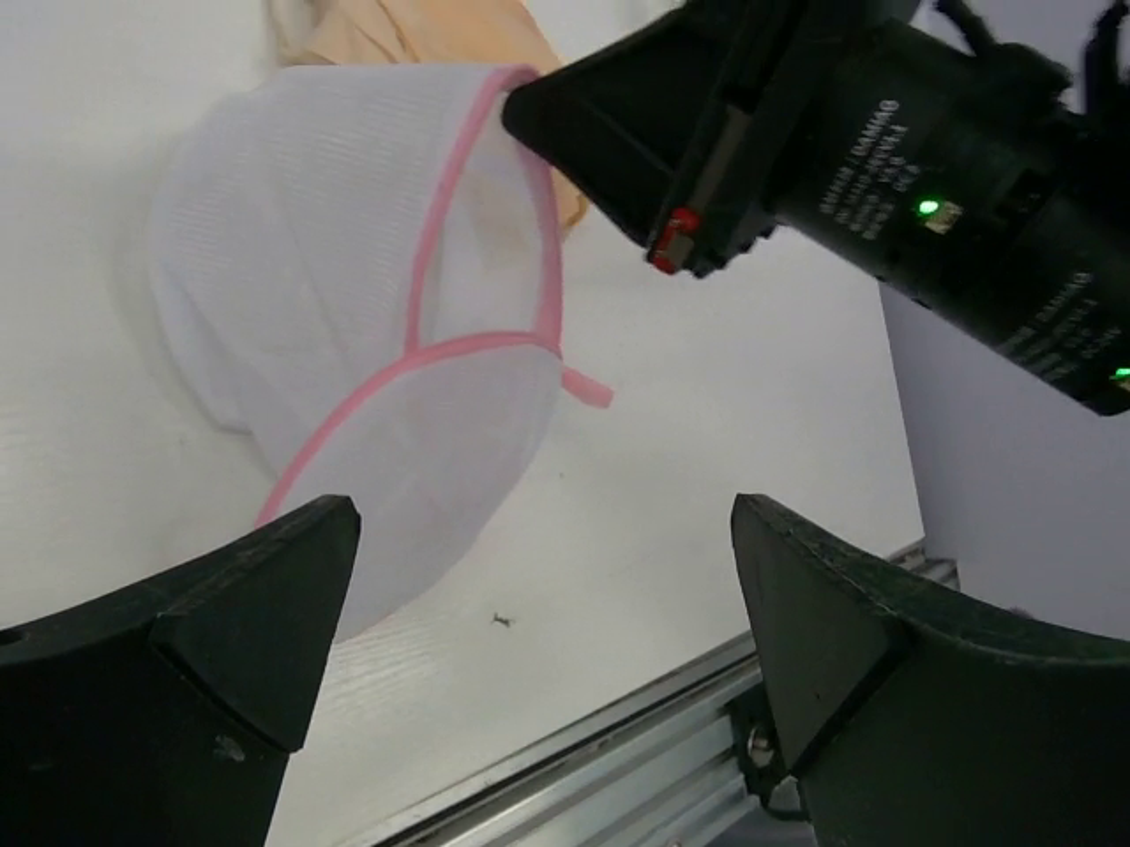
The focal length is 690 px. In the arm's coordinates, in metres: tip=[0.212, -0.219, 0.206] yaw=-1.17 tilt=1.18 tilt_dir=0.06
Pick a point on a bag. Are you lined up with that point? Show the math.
Bag: pixel (355, 233)
Going straight down, the gripper lands at: (278, 531)
Offset right in the picture ~ -0.011 m (measured parallel to the ground, though from here the point appears right of the landing spot)
Offset up in the picture ~ 0.096 m
Picture right, in the arm's axes = (cos(yaw), sin(yaw)) = (cos(-1.17), sin(-1.17)) = (0.390, -0.921)
Picture up, in the arm's axes = (-sin(yaw), cos(yaw)) = (0.921, 0.390)
Move = offset right * picture right + offset up * picture up = -0.011 * (0.390, -0.921) + 0.096 * (0.921, 0.390) = (0.084, 0.048) m
Goal = tip + move = (0.212, -0.219) + (0.084, 0.048) = (0.296, -0.171) m
Length of the move = sqrt(0.084**2 + 0.048**2) = 0.097 m
Lined up (within 0.02 m)? 0.097 >= 0.02, so no
